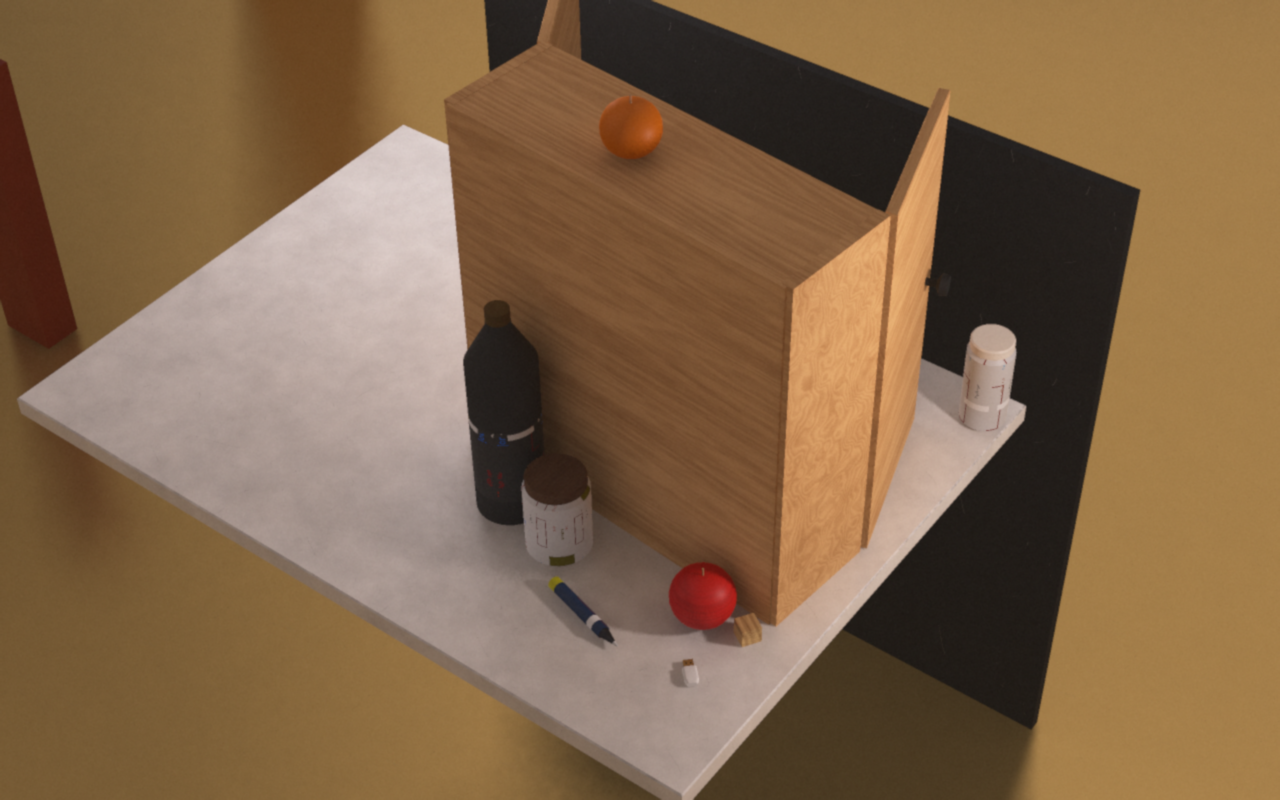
the marker at <581, 609> z distance from camera - 2.36 m.
pixel <411, 680> camera depth - 3.45 m.
direct distance the marker at <581, 609>–the plug at <690, 673> - 0.16 m.
the plug at <690, 673> camera range - 2.30 m.
est. distance pixel <547, 544> to the cube at <747, 630> - 0.26 m.
larger camera distance the bottle at <502, 413> or pixel <661, 7> - Pixel <661, 7>.
